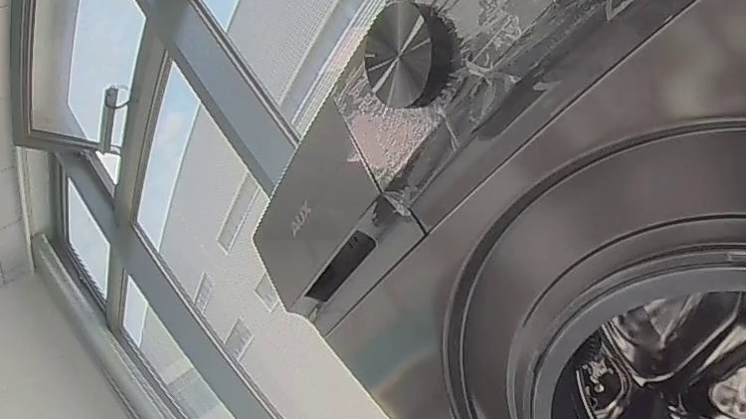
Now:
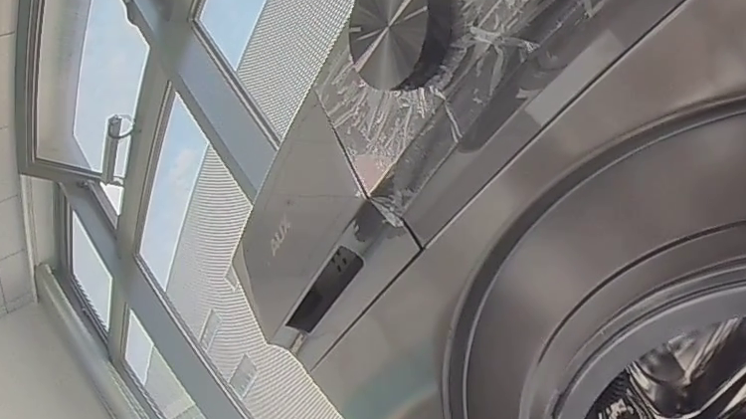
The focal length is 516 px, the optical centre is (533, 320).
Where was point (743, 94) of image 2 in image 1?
[684, 123]
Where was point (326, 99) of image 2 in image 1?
[344, 106]
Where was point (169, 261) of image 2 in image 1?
[162, 225]
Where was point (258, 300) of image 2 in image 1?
[275, 272]
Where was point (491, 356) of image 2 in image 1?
[484, 323]
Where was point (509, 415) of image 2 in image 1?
[499, 373]
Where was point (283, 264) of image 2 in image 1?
[304, 242]
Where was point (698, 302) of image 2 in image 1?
[651, 281]
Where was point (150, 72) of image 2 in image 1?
[146, 42]
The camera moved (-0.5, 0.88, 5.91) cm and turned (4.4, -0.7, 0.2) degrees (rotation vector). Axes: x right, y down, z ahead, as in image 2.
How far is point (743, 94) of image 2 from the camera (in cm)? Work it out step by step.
In image 1: (684, 123)
Lens distortion: too large to triangulate
Depth ~ 17.1 cm
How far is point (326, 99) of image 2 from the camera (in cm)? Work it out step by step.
In image 1: (344, 106)
Lens distortion: too large to triangulate
Depth ~ 26.6 cm
